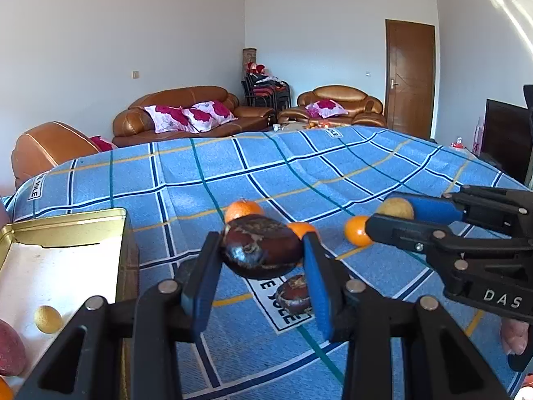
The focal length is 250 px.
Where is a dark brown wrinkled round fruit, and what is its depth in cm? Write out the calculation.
Location: (260, 249)
Endpoints: (222, 247), (302, 247)
Size in the image = 302 - 222 = 80 px
Physical size ≈ 3.6 cm
Distance from the camera = focal length * physical size / size in the image = 250 * 3.6 / 80 = 11.2 cm
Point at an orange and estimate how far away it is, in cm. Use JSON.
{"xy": [354, 229], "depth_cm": 25.8}
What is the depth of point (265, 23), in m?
4.059
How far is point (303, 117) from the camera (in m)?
3.360
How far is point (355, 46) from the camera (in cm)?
361.5
